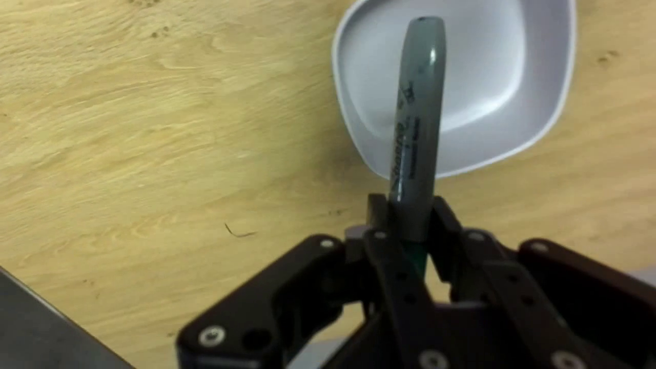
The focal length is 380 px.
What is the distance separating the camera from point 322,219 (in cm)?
44.8

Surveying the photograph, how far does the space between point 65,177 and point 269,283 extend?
39.0 centimetres

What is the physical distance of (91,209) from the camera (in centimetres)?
41.7

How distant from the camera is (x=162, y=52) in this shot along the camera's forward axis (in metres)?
0.320

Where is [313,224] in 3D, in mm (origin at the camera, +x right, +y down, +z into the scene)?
(-22, 47, 453)

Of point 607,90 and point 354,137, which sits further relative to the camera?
point 607,90

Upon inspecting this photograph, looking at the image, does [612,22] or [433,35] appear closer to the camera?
[433,35]

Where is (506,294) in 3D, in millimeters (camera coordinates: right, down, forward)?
(42, 27, 91)

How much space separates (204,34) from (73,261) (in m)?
0.340

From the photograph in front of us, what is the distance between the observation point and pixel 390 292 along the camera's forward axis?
91 millimetres

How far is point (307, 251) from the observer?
0.379 ft

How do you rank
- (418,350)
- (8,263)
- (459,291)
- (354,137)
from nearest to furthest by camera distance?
(418,350)
(459,291)
(354,137)
(8,263)

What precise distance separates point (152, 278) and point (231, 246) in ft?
0.400

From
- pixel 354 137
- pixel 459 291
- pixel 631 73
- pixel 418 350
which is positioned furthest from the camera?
pixel 631 73

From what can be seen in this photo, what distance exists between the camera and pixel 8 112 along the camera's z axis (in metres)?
0.342

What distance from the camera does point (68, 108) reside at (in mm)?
345

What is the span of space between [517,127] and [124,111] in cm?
35.9

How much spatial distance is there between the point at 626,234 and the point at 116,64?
2.039ft

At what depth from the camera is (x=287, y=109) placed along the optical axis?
0.360m

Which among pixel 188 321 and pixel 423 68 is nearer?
pixel 423 68

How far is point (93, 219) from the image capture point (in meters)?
0.427

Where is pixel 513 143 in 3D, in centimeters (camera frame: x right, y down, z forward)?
(15.8, -3.7, 32.7)

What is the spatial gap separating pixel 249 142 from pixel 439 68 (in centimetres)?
26.9
